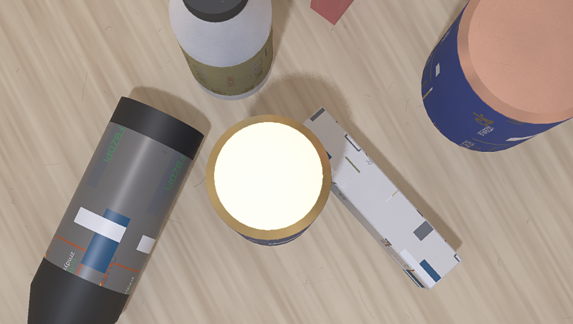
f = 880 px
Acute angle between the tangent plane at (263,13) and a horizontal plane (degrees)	69
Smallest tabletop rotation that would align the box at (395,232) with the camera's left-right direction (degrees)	48
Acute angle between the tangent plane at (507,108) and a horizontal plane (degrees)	44
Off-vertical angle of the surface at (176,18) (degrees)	21
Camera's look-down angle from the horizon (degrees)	83
